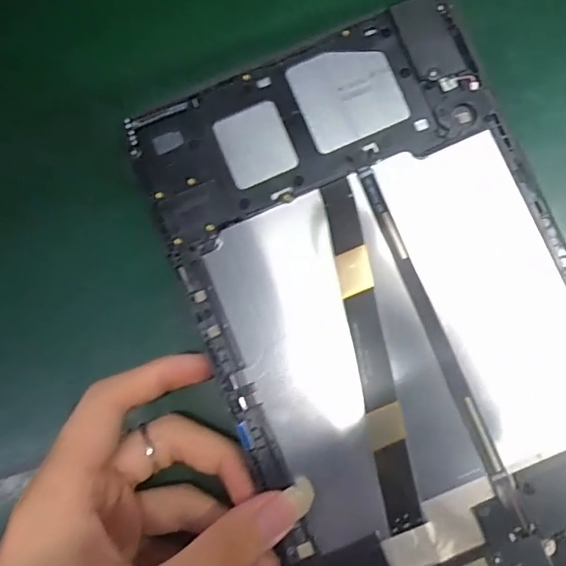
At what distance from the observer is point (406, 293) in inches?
8.16

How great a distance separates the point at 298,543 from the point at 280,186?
0.479ft

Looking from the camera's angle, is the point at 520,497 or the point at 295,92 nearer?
the point at 520,497

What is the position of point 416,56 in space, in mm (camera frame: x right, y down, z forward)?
(58, -97, 213)

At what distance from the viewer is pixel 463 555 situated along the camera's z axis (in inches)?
7.48

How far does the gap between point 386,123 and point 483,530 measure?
0.172 meters

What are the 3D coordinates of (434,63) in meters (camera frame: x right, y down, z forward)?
(0.066, -0.094, 0.211)

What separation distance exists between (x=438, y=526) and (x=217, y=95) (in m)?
0.203

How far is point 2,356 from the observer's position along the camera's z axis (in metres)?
0.339

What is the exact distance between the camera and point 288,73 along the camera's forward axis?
0.228m

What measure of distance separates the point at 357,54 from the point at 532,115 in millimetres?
86

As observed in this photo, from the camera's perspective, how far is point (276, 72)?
22.9 centimetres

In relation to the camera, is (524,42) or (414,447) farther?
(524,42)

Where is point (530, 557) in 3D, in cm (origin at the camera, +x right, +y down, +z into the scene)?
(9.7, 10.7, 18.4)

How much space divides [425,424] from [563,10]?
0.205 m

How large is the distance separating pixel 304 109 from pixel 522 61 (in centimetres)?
10.6

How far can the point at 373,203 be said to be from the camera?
211mm

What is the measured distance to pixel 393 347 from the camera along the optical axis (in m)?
0.207

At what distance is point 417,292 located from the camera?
20.6 centimetres

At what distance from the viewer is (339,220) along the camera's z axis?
0.713 feet

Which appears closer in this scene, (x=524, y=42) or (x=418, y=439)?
(x=418, y=439)
